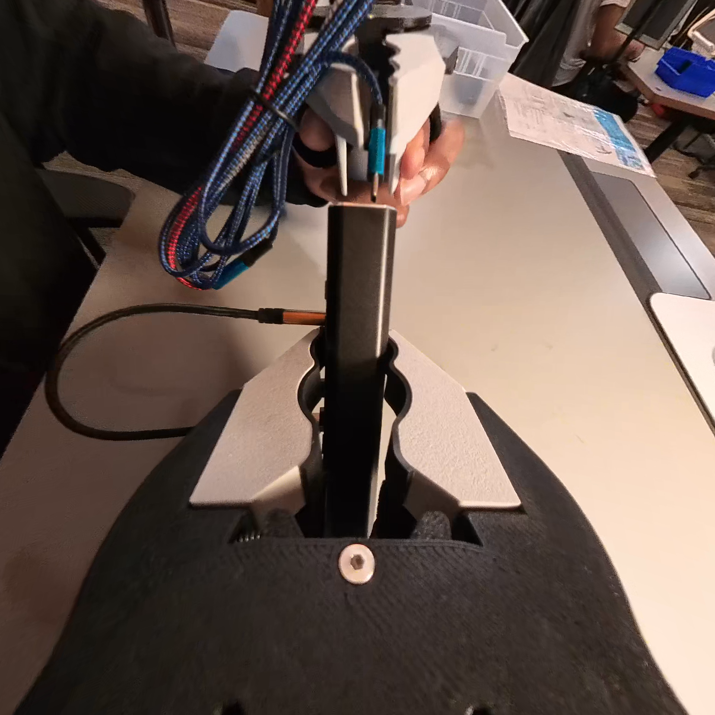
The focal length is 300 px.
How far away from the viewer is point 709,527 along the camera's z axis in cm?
24.6

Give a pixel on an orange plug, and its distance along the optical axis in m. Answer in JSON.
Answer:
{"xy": [290, 318], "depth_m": 0.140}

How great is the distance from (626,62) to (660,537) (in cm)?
256.0

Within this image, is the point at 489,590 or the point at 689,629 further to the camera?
the point at 689,629

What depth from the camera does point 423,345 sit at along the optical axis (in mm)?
274

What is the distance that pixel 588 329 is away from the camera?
0.325 metres

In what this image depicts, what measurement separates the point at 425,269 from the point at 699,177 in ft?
14.477

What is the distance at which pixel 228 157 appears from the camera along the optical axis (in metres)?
0.113

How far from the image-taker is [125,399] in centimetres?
20.3

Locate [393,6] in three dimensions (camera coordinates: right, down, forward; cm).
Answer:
(2.1, -20.7, 17.7)

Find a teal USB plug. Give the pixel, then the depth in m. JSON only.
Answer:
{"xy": [376, 149], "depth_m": 0.107}

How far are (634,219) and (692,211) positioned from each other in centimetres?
331.5

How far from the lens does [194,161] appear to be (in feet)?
0.884

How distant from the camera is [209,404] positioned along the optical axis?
213 mm

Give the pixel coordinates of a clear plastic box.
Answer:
[476,69]

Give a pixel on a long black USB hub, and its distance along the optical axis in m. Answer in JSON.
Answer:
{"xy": [358, 278], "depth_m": 0.106}

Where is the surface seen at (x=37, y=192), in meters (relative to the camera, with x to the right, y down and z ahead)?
(-0.251, -0.129, 0.235)

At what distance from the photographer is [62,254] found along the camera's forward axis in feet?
0.827

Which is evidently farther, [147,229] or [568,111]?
[568,111]

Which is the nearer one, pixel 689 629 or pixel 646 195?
pixel 689 629

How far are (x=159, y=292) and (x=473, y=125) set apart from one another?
0.540 metres
